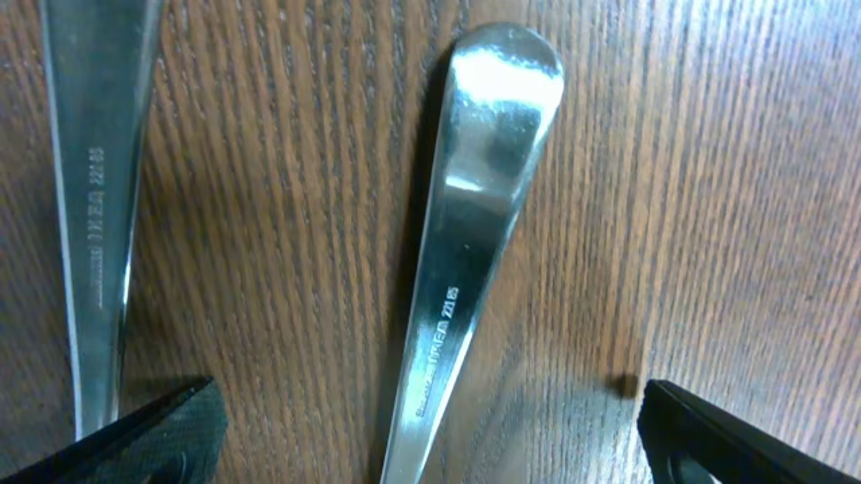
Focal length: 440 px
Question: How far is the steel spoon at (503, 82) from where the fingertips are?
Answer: around 0.066 metres

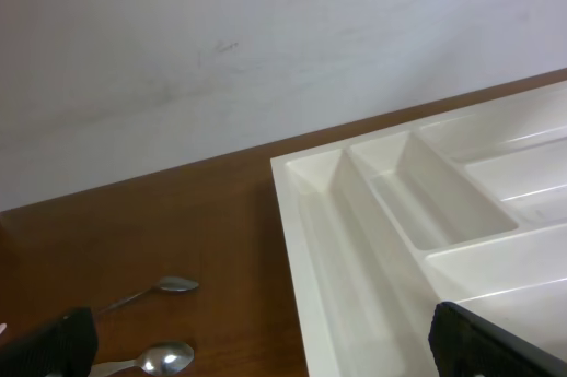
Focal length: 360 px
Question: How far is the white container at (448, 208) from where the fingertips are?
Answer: around 0.318 metres

